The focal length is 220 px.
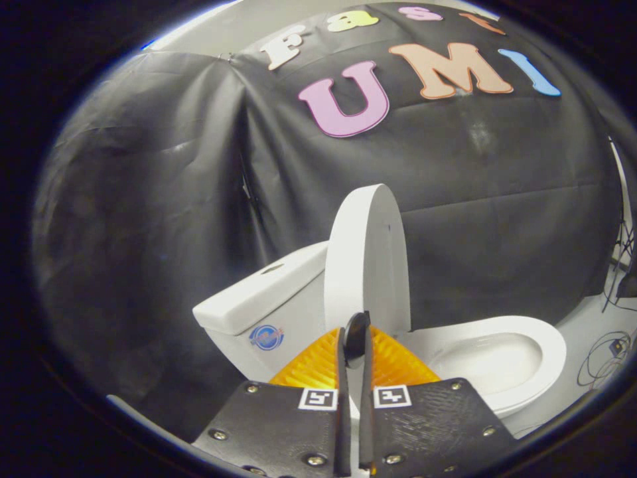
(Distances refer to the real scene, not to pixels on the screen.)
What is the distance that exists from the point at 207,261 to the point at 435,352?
64.8 centimetres

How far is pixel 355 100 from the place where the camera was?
0.617 metres

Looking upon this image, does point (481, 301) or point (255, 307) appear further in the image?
point (481, 301)

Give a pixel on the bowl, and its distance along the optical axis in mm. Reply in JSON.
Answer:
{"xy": [509, 352], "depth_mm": 267}

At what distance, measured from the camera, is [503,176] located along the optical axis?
0.456m

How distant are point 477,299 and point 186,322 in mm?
939

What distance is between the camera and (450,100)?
459mm

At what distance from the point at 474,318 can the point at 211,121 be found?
128.7 centimetres

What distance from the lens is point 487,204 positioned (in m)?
0.507

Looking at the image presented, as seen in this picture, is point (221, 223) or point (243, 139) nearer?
point (221, 223)

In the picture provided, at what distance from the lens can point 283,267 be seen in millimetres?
380

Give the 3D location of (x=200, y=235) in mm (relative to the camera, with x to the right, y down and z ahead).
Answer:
(-351, -16, 575)

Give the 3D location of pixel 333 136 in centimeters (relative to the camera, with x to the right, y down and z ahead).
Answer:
(3.8, -42.2, 70.1)

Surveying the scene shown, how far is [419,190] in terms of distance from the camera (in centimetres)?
60.9

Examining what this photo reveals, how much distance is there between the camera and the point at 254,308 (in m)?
0.258

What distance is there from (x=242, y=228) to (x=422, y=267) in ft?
2.042

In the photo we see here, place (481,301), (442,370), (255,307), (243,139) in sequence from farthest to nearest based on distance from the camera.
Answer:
(243,139) → (481,301) → (442,370) → (255,307)

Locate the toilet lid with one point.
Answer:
[366, 255]

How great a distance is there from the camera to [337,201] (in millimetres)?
759

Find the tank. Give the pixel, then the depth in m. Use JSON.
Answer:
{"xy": [263, 302], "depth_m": 0.272}
